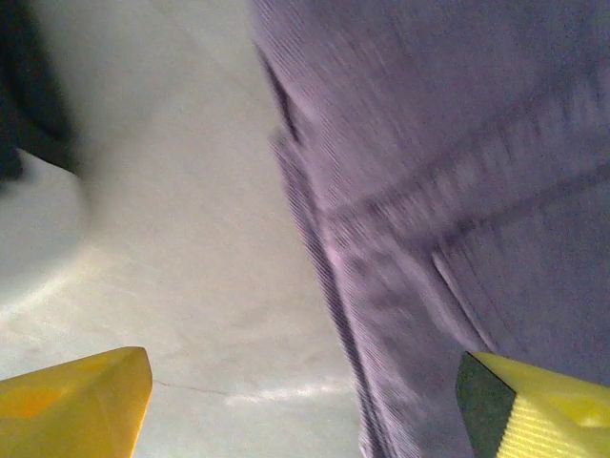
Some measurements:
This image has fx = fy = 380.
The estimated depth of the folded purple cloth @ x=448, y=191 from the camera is 14.6 cm.
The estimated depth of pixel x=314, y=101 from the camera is 15.3 cm.
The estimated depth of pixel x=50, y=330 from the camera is 21.8 cm.
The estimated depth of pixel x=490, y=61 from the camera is 13.4 cm.
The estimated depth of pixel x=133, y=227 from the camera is 18.8 cm.
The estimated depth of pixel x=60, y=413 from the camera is 6.1 cm.
